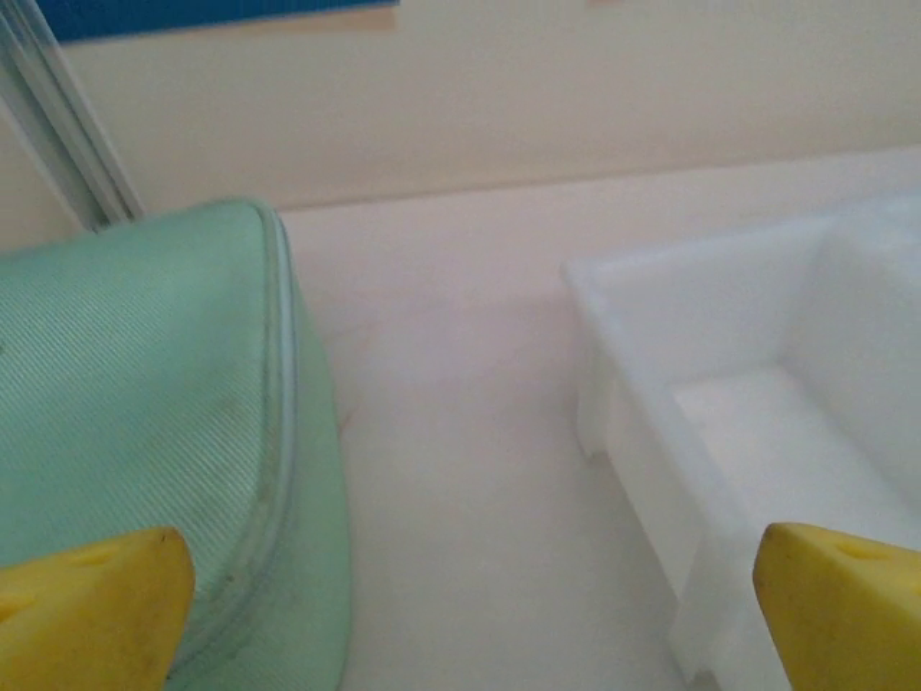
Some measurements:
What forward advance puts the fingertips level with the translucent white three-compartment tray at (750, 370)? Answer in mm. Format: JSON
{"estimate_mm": 170}

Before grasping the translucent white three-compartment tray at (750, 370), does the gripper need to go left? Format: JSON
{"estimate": false}

